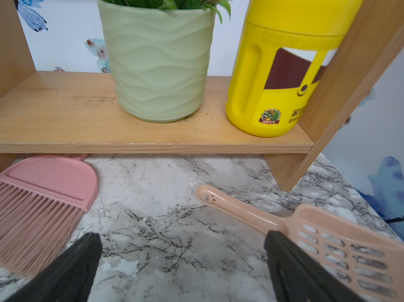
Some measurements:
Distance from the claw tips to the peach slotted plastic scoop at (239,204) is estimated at 4.5 inches.
